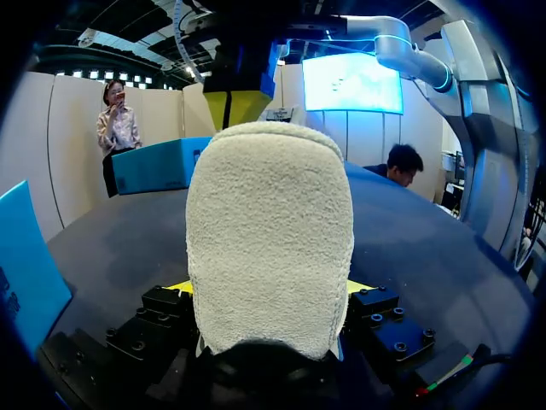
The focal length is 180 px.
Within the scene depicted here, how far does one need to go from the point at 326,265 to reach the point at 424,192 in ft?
10.09

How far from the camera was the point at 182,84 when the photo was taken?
3.90 m

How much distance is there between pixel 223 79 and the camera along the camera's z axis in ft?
0.30

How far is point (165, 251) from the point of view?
7.78 inches

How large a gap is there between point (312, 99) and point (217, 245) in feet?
6.71

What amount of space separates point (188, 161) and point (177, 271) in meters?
0.39

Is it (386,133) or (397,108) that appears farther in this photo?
(386,133)

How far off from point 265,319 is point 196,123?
2900 millimetres

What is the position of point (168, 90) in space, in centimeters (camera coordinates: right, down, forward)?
(-156.0, -179.8, 197.8)

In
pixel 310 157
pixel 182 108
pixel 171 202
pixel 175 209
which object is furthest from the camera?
pixel 182 108

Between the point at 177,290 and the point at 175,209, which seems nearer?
the point at 177,290

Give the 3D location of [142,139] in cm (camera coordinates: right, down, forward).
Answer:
(-170.1, -92.4, 182.2)

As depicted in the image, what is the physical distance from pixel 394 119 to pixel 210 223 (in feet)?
8.89

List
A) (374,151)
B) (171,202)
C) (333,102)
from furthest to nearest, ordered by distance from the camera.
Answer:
(374,151)
(333,102)
(171,202)

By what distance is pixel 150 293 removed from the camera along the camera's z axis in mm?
62

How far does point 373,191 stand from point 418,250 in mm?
252

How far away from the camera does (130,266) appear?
0.529 feet

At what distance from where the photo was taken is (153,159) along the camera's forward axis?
16.76 inches

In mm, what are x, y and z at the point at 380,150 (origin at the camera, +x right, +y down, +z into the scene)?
(1344, -717, 1836)

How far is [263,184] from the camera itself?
0.155ft

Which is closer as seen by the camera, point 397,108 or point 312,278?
point 312,278

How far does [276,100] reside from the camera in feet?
6.63

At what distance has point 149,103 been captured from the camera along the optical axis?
1.76 m
